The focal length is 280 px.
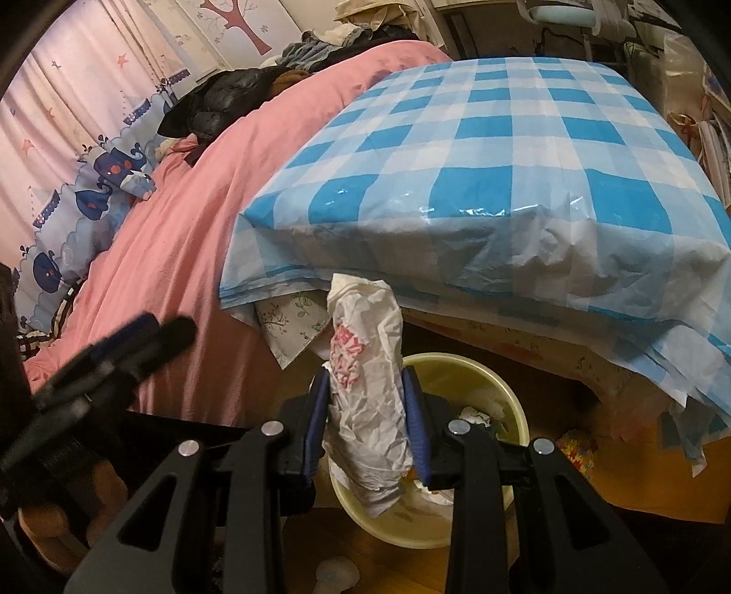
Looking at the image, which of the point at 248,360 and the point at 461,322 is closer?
the point at 461,322

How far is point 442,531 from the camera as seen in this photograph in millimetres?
241

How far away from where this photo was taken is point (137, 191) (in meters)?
0.834

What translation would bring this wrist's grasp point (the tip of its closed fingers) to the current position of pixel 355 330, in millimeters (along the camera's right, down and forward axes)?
(-5, -27, -21)

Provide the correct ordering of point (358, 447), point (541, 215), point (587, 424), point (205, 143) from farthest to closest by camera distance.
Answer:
point (205, 143)
point (587, 424)
point (541, 215)
point (358, 447)

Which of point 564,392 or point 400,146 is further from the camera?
point 564,392

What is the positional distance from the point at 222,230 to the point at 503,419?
0.438m

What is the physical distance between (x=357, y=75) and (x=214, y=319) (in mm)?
571

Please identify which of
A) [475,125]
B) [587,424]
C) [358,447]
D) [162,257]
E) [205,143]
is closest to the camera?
[358,447]

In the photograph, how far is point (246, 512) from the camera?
0.144ft

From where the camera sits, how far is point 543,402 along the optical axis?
1.307 ft

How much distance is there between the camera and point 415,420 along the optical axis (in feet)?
0.281

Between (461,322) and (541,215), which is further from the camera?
(461,322)

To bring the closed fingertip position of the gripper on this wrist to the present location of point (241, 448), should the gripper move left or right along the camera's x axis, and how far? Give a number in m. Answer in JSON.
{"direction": "left", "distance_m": 0.036}

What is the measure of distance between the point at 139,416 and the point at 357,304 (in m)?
0.288

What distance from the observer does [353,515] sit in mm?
235

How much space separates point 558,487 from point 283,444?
79 mm

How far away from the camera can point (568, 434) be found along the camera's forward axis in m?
0.350

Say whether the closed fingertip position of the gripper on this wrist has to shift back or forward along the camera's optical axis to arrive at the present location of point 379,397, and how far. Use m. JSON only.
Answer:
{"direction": "back", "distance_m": 0.030}

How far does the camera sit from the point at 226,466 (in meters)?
0.063

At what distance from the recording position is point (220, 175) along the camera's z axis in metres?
0.353

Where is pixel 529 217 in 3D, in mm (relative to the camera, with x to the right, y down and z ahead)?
(94, -52, 136)

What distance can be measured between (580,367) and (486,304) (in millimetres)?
153

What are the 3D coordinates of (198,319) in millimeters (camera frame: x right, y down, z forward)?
(-202, 15, 297)

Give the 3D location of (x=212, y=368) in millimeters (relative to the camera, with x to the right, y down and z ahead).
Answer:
(-194, 78, 312)

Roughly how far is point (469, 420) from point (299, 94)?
711 mm

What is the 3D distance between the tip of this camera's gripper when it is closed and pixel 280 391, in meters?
0.351
